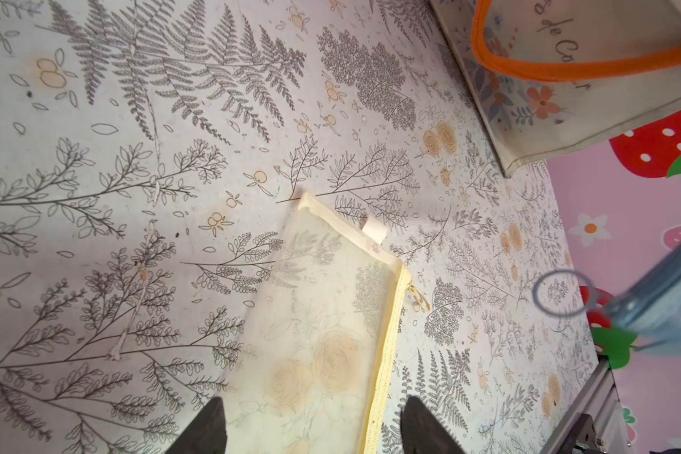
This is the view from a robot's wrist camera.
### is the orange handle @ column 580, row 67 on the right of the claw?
yep

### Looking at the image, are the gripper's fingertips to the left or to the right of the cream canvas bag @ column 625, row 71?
left

